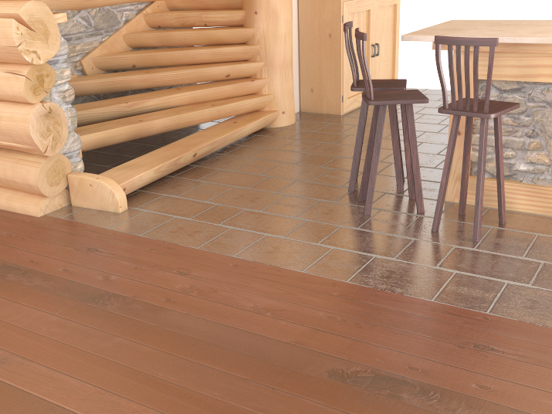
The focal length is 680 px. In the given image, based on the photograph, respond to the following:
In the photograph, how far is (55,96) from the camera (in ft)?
17.7

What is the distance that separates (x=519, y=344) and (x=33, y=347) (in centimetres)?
245

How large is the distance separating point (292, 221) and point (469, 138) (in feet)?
4.48

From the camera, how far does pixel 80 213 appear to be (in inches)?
212

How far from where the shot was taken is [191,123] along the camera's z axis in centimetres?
691

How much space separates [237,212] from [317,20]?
3.75m

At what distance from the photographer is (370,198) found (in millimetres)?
5117

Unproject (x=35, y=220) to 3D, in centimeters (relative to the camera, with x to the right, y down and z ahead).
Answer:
(-189, 11, 527)

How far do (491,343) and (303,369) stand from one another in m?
0.95

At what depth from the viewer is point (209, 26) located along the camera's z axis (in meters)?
7.89

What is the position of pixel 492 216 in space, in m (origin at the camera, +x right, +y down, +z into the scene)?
(1.56, 0.07, 5.04)

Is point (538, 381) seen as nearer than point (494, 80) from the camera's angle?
Yes

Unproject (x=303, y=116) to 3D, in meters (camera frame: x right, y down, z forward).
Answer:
(0.34, -1.11, 8.44)

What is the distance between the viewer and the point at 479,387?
10.1 feet

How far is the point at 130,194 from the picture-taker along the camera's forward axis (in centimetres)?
581

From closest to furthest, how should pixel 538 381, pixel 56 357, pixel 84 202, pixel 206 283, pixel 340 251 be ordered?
pixel 538 381, pixel 56 357, pixel 206 283, pixel 340 251, pixel 84 202

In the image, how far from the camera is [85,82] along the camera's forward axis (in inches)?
270

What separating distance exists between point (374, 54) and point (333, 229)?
4544 millimetres

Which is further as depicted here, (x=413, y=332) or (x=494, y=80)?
(x=494, y=80)

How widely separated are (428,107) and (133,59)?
145 inches

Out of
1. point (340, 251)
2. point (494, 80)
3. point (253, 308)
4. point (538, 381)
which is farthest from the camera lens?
point (494, 80)

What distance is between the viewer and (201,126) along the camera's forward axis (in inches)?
321

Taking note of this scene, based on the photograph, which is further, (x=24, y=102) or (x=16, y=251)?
(x=24, y=102)
